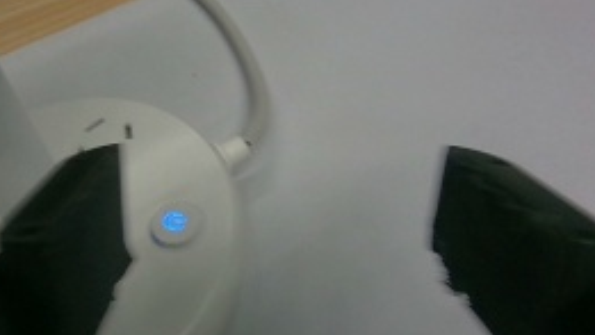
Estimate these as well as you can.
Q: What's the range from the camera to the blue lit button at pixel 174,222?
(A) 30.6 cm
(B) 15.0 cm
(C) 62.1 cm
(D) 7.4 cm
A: B
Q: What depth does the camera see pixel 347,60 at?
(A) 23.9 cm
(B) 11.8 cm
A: A
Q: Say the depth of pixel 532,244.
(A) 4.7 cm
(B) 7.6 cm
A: B
